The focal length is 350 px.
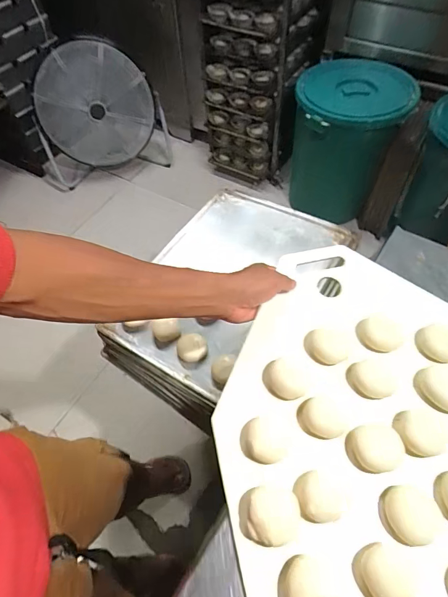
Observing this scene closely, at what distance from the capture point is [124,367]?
757 millimetres

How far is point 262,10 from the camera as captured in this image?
1412mm

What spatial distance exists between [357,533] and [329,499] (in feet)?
0.122

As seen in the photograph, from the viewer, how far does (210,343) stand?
2.083 feet

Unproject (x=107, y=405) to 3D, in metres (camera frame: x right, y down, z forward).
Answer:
(-0.382, 0.352, 1.164)

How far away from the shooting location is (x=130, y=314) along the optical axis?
14.78 inches

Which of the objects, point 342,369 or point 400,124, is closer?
point 342,369

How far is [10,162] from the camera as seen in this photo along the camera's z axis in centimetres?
195.6

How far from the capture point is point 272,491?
0.356 meters

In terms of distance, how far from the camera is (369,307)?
489 millimetres

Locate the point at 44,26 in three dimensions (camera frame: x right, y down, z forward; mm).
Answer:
(-800, -1213, 1583)

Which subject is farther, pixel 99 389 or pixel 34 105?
pixel 34 105

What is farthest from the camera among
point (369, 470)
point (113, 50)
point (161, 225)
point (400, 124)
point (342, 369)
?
point (161, 225)

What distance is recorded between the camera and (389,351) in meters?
0.450

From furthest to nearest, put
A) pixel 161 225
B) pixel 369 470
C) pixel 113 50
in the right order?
pixel 161 225, pixel 113 50, pixel 369 470

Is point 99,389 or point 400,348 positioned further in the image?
point 99,389

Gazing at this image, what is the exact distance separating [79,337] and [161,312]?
901 mm

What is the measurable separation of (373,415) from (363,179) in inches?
53.04

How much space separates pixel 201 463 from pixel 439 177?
144.4 centimetres

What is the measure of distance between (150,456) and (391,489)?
2.967ft

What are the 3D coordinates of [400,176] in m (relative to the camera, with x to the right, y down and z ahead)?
(0.713, -0.495, 1.435)

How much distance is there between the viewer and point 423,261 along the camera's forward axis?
54.2cm

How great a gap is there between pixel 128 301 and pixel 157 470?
90.2 cm
